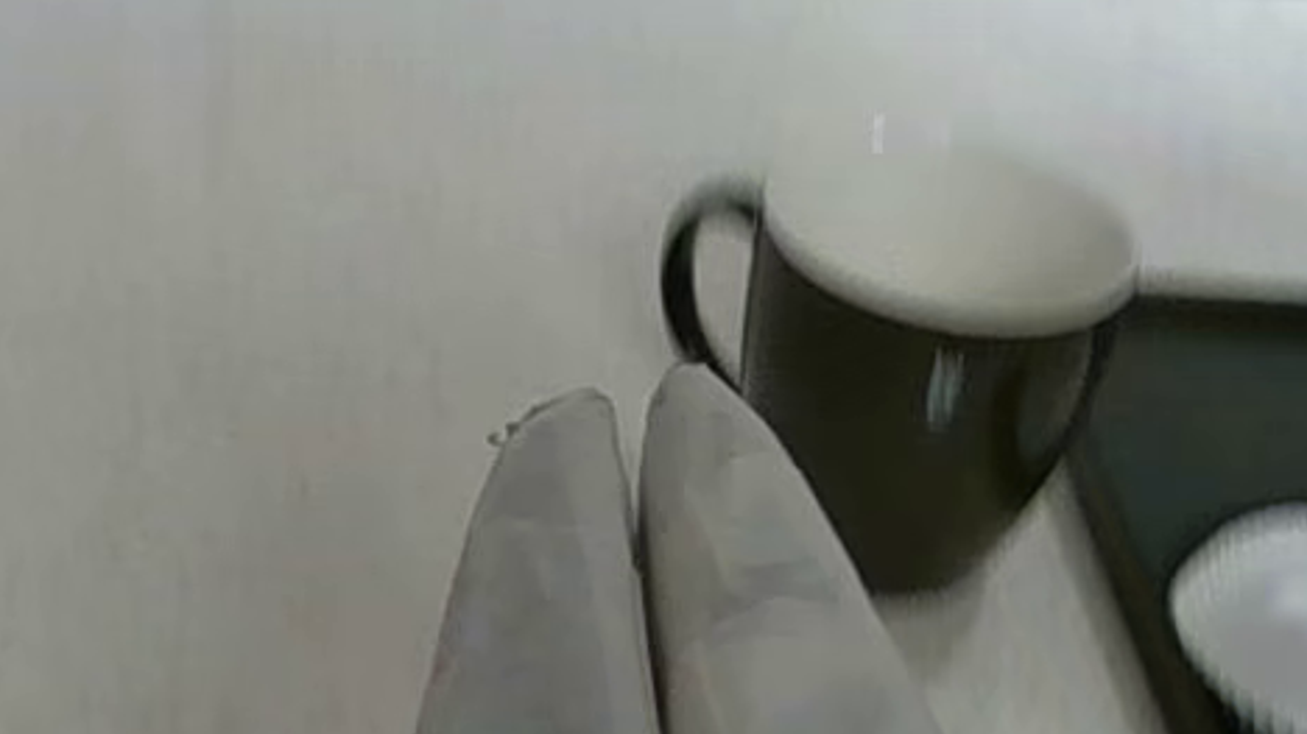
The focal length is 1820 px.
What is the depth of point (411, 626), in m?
0.463
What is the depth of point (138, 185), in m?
0.638
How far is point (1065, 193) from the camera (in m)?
0.457
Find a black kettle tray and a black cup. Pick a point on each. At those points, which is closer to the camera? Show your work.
Black kettle tray: at (1300, 422), depth: about 54.0 cm
Black cup: at (917, 355), depth: about 41.1 cm
Compare the depths: 41.1 < 54.0
Closer: black cup
